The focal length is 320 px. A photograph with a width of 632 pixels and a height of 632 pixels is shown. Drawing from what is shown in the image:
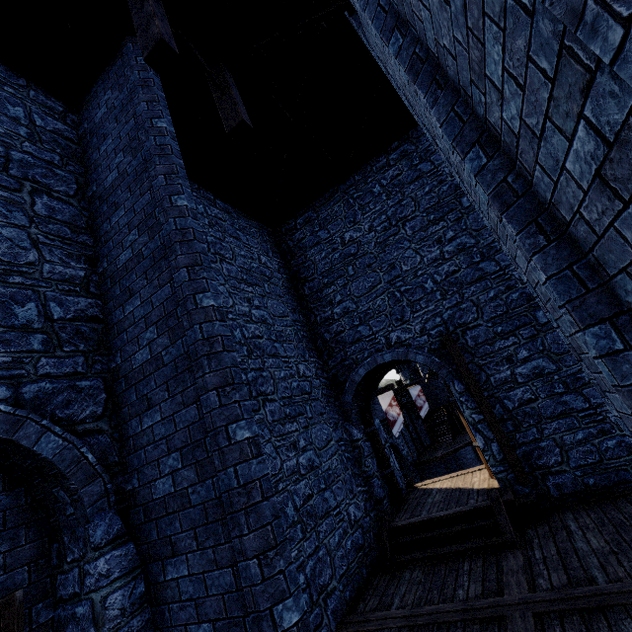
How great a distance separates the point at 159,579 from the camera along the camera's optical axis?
3195 mm

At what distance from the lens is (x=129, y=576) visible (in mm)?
3117

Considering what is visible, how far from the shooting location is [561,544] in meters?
5.20

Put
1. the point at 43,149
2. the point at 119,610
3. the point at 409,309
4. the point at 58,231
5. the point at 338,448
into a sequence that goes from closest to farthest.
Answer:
the point at 119,610 < the point at 58,231 < the point at 43,149 < the point at 338,448 < the point at 409,309

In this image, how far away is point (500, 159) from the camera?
2.22 metres

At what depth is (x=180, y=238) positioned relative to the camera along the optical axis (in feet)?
12.7

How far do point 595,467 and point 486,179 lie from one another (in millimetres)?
7174

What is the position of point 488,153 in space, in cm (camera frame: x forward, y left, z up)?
(229, -125, 118)

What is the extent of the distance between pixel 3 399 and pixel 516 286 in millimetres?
9091

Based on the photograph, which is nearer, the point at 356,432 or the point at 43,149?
the point at 43,149

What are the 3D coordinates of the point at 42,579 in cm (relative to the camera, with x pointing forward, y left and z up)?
(326, 282, -271)

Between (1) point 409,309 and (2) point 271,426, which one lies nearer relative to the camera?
(2) point 271,426

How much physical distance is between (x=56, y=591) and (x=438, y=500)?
7481 mm

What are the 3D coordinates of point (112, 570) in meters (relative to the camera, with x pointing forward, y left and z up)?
(3.04, 1.96, -2.45)

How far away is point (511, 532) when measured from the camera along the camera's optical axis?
5.72 metres

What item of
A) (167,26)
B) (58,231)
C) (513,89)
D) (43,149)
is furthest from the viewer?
(43,149)

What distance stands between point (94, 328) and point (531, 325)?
8.44 metres

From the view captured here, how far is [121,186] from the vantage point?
4.70 m

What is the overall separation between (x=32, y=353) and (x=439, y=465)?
30454 millimetres

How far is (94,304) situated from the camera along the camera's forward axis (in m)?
4.39

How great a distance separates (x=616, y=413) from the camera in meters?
2.91

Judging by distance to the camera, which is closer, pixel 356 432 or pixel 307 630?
pixel 307 630

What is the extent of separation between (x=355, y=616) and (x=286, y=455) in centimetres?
278
